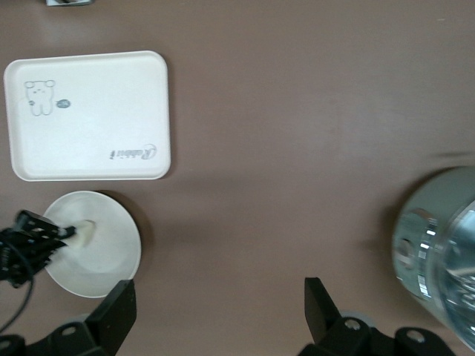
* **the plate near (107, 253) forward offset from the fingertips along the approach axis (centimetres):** 36.1
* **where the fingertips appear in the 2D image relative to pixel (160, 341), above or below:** above
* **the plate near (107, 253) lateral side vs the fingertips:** left
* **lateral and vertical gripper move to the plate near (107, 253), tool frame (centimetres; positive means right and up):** [-23.2, -12.1]
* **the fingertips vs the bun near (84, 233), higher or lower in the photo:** lower
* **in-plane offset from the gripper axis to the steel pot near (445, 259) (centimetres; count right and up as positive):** [26.7, -6.2]
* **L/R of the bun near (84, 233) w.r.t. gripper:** left
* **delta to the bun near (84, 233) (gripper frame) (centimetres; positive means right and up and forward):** [-25.8, -7.5, 33.3]
